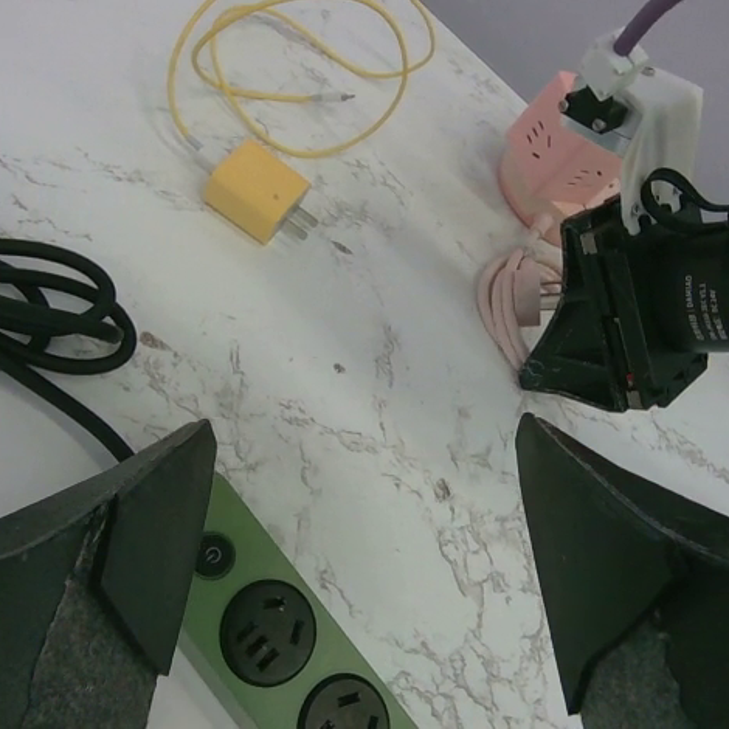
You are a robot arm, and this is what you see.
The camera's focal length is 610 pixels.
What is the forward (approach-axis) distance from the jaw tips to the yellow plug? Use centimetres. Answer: roughly 19.1 cm
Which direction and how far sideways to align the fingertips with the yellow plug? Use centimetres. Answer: 5.9 cm left
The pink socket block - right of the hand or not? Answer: yes
